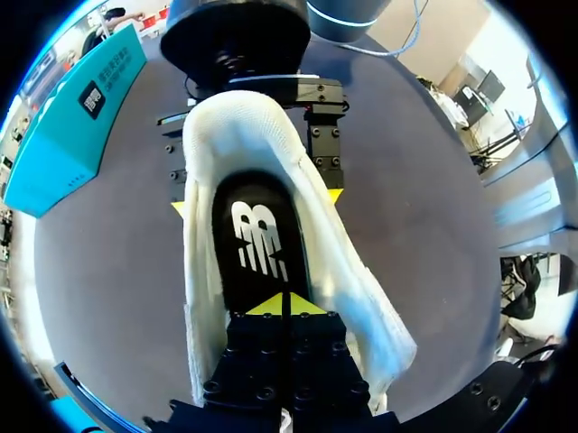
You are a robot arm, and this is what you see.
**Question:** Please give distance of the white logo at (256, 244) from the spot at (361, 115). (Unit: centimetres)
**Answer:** 21.8 centimetres.

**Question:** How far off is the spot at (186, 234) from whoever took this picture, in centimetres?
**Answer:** 7.6 centimetres.

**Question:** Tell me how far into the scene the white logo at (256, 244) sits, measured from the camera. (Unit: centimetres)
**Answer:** 11.5 centimetres.

